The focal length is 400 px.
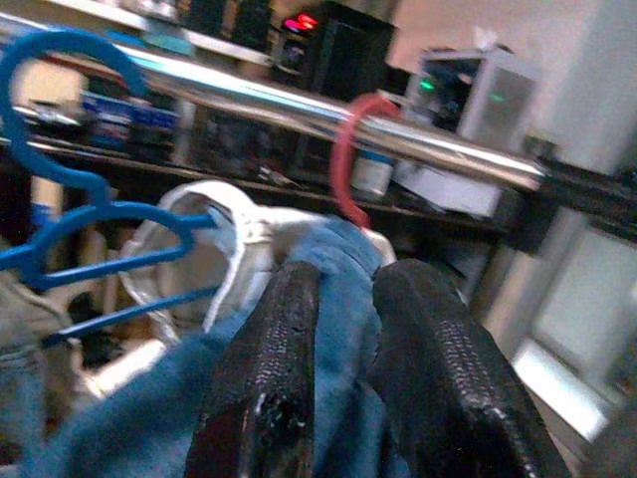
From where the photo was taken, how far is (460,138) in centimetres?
20.9

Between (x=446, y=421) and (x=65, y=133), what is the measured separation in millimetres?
1079

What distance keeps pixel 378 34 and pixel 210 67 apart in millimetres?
832

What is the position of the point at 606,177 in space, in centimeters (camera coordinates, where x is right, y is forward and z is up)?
(14.5, 20.5, 2.8)

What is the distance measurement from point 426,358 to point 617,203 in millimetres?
189

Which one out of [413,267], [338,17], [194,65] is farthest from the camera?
[338,17]

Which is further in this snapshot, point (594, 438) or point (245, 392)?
point (594, 438)

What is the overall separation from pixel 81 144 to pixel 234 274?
84.2 centimetres

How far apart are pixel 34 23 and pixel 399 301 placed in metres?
0.22

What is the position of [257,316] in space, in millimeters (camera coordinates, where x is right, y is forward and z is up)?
(-11, 73, -15)

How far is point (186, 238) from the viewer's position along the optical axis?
10.04 inches

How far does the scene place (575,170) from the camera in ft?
0.67

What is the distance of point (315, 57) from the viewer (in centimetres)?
91.5

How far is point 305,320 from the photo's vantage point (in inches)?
2.93

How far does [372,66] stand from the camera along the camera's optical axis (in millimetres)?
939

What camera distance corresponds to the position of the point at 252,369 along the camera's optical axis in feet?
0.20

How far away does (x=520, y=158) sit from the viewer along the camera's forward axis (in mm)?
204

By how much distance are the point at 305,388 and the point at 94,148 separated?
0.98 meters

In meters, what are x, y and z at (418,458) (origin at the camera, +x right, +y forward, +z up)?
(0.016, 0.066, -0.037)

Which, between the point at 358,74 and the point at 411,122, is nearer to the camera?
the point at 411,122

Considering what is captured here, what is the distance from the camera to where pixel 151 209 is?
9.43 inches

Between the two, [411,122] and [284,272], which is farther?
[411,122]

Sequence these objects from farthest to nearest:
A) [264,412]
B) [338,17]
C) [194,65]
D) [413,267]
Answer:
[338,17] → [194,65] → [413,267] → [264,412]
